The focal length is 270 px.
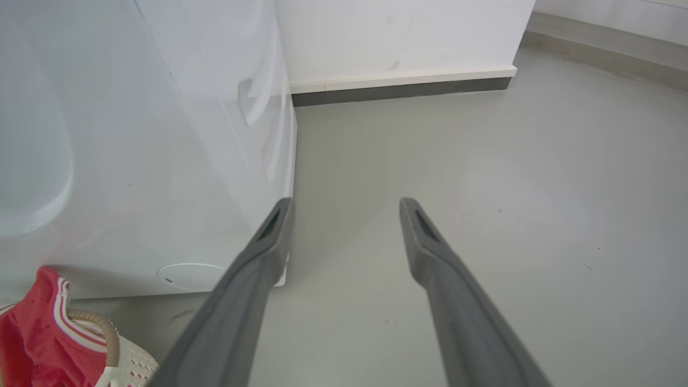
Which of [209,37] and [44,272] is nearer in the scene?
[209,37]

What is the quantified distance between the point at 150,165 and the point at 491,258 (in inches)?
21.00

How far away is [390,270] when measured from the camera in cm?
48.3

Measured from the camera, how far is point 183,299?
461 millimetres

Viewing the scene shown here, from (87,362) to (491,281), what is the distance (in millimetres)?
609

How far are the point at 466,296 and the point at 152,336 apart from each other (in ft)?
1.766

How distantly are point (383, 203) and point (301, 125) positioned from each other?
14.67 inches

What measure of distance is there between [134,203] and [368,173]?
0.478 m

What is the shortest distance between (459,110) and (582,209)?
1.326 feet

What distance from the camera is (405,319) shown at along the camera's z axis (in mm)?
427

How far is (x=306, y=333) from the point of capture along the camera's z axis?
42.2 cm

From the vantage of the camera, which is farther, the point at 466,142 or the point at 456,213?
the point at 466,142

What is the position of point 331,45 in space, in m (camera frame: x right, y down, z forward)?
(-0.028, -0.396, 0.724)

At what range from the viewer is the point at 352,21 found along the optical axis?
0.678 metres

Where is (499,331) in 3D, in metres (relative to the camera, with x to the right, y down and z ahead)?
(0.038, 0.034, 0.062)

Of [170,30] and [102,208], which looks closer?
[170,30]

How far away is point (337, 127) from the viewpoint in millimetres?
778

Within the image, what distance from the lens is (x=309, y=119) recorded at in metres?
0.810

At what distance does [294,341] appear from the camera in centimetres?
41.4

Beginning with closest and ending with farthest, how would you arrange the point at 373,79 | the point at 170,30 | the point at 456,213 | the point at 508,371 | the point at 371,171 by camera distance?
1. the point at 508,371
2. the point at 170,30
3. the point at 456,213
4. the point at 371,171
5. the point at 373,79

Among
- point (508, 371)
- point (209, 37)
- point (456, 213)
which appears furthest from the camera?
point (456, 213)

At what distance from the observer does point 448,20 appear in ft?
2.230

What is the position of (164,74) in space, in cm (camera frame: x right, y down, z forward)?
(-11.3, -7.4, 16.7)
